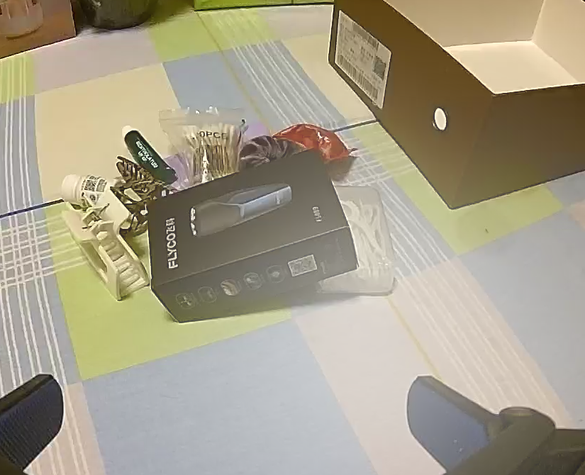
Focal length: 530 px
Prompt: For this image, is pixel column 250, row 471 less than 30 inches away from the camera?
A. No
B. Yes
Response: B. Yes

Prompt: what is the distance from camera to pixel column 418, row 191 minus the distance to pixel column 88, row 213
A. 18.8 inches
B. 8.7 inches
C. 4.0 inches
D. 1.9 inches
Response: C. 4.0 inches

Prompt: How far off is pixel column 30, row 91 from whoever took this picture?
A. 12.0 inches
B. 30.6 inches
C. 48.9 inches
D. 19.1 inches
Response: D. 19.1 inches

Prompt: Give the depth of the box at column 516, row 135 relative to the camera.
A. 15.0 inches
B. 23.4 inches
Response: A. 15.0 inches

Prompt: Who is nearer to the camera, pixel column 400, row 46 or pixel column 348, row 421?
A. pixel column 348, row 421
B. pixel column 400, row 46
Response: A. pixel column 348, row 421

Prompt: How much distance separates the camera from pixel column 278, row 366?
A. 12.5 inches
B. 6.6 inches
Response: A. 12.5 inches

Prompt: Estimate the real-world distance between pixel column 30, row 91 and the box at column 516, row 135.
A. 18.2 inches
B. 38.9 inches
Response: A. 18.2 inches

